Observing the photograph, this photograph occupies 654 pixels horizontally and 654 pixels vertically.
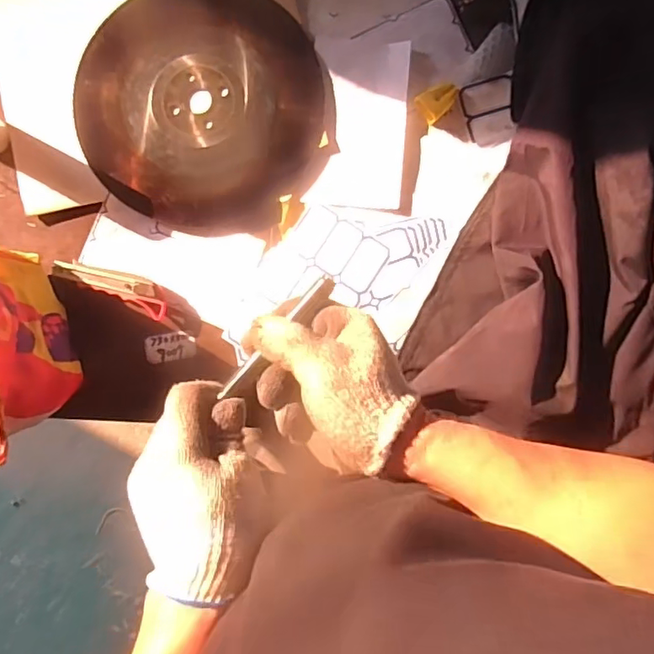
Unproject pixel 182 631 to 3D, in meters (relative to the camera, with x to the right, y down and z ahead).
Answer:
(-0.094, 0.193, 0.352)

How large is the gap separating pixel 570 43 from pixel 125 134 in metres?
0.515

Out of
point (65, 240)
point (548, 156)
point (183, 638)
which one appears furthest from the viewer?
point (65, 240)

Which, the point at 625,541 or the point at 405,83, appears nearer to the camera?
the point at 625,541

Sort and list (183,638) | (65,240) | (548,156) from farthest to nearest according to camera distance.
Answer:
(65,240)
(548,156)
(183,638)

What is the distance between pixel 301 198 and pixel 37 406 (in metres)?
0.386

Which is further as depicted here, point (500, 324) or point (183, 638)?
point (500, 324)

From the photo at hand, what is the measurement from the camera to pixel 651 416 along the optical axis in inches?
25.82

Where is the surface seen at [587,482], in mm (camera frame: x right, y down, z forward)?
(163, 97, 373)

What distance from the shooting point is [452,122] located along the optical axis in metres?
0.695

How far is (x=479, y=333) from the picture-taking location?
62.3 cm

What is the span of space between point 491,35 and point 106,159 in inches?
19.77

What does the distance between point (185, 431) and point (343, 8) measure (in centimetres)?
57.1

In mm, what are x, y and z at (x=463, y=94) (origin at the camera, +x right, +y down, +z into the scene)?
(167, -291, 684)

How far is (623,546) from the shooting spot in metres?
0.353

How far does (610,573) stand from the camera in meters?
0.348

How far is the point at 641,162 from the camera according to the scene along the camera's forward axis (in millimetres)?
557

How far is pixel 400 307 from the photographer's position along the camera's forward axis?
26.75 inches

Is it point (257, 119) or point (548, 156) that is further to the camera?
point (257, 119)

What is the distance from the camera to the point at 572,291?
603mm

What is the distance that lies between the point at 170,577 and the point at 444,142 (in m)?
0.562

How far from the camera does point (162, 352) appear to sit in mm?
664

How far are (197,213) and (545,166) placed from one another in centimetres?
40.0
